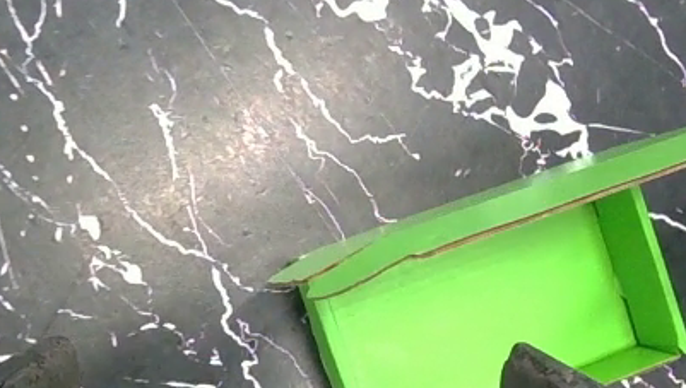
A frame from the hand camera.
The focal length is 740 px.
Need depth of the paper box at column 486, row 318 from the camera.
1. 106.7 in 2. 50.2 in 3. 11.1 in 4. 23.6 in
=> 3. 11.1 in
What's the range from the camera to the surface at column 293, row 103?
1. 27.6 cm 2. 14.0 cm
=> 1. 27.6 cm
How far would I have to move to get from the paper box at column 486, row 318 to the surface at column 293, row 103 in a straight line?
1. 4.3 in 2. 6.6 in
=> 1. 4.3 in
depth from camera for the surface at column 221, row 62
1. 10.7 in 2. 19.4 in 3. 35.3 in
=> 1. 10.7 in
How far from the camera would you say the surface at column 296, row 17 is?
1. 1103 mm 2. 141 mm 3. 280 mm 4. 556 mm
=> 3. 280 mm
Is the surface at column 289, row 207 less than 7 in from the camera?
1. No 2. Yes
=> 1. No
